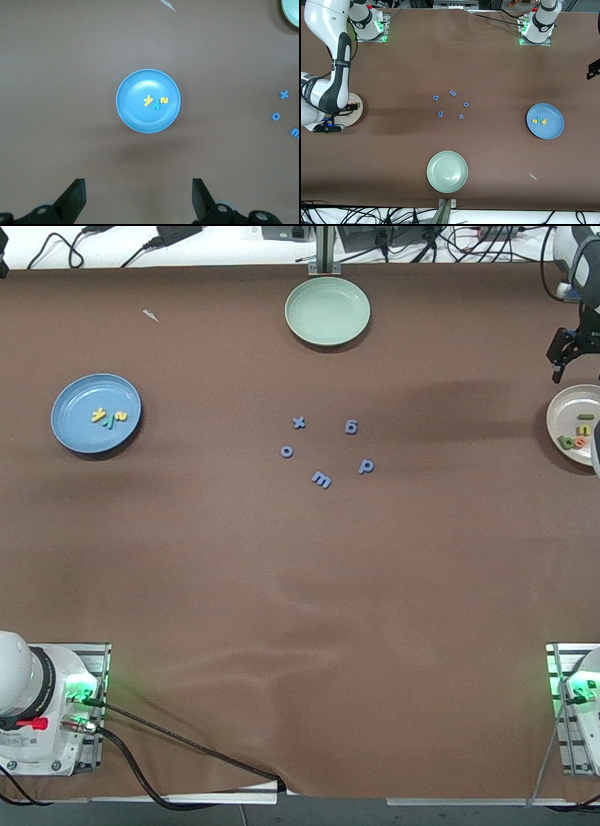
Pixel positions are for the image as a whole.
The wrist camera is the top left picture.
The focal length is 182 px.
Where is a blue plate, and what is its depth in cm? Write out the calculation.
Location: (135, 116)
Edges: (133, 72), (162, 130)
Span in the image = √((162 - 133)² + (130 - 72)²) = 65 px
Physical span ≈ 19.9 cm
Depth = focal length × physical span / span in the image = 182 × 19.9 / 65 = 55.7 cm
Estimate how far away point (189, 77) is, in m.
0.571
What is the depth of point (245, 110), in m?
0.594
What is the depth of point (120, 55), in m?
0.554
